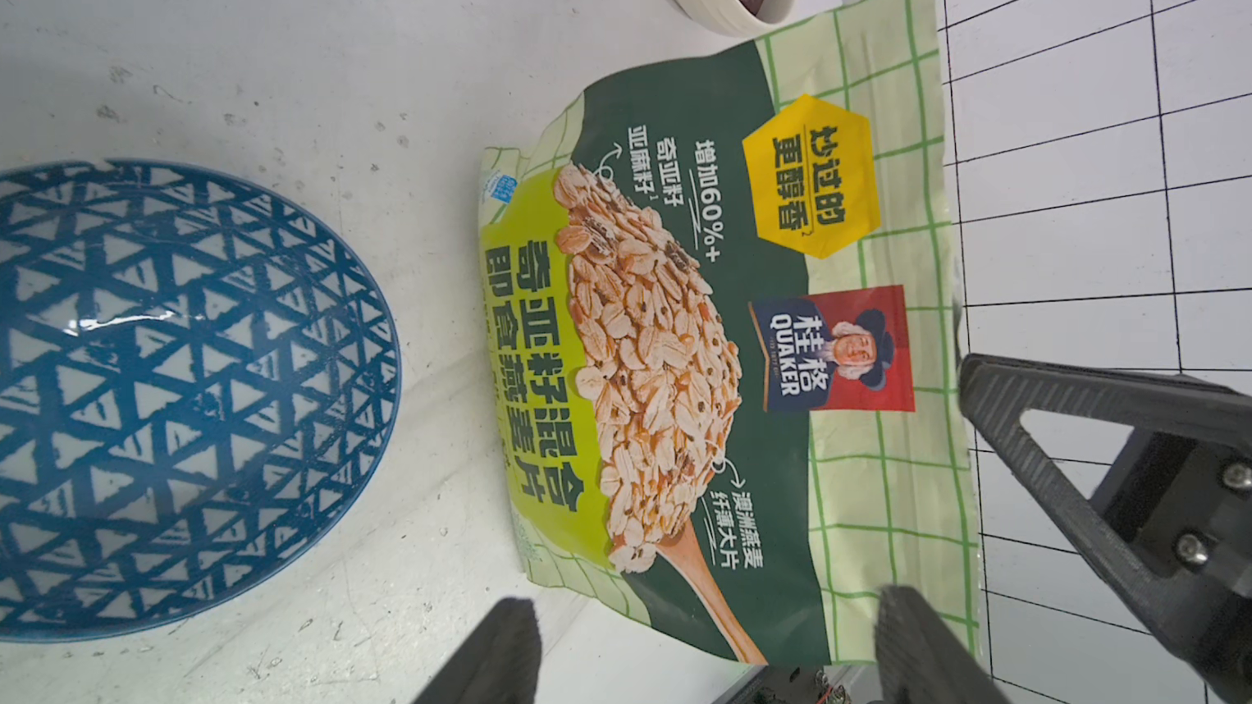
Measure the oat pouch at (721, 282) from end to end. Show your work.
Actual size ~ 20.5 cm
Endpoints: (702, 57), (753, 661)
Size in the image = sqrt((753 - 702)**2 + (661 - 57)**2) = 606 px
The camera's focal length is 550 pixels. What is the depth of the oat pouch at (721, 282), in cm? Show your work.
Depth = focal length * actual size / size in the image = 550 * 20.5 / 606 = 18.6 cm
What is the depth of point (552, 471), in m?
0.229
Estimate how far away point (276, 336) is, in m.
0.201
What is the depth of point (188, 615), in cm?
15.3
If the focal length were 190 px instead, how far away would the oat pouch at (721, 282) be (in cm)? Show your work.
Depth = focal length * actual size / size in the image = 190 * 20.5 / 606 = 6.4 cm
